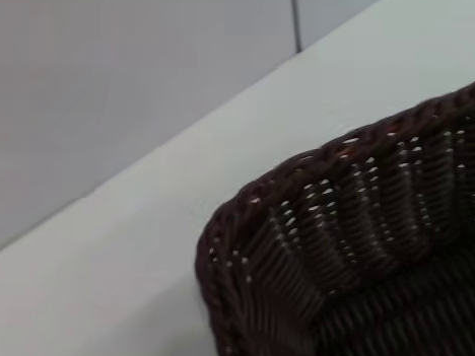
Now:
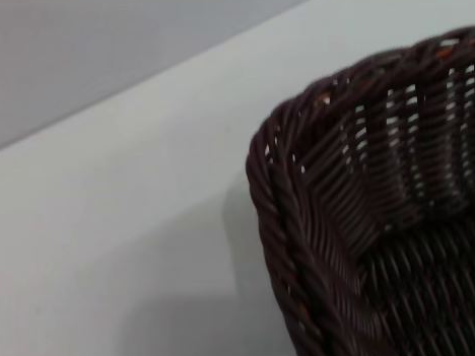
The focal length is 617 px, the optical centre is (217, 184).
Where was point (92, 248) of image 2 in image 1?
[93, 325]
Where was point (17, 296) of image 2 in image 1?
out of view
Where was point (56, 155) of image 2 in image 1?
[52, 243]
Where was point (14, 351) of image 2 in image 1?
out of view
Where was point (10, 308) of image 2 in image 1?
out of view
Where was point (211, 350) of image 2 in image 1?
out of view
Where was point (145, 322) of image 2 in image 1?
out of view
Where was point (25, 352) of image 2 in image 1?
out of view
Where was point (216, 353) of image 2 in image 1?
out of view
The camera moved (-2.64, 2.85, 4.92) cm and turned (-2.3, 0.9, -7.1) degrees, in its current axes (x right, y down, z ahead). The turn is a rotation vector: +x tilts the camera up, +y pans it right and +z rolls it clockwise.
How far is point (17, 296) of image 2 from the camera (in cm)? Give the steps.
In image 1: out of view, so can't triangulate
Estimated depth ≈ 37.1 cm
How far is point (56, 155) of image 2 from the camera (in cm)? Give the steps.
In image 1: (52, 243)
Lens distortion: small
Without the rotation = (52, 243) rotated by (2.3, -0.9, 7.1) degrees = (37, 197)
Shift in y = 197 − 155 = 42 px
Pixels from centre = 197 − 184 = 13 px
Depth = (focal length × move down − pixels from centre × move ahead) ÷ shift = (617 × 2.85 − 13 × 4.92) ÷ 42 = (1758.45 − 63.96) ÷ 42 = 1694.49 ÷ 42 = 40.3 cm
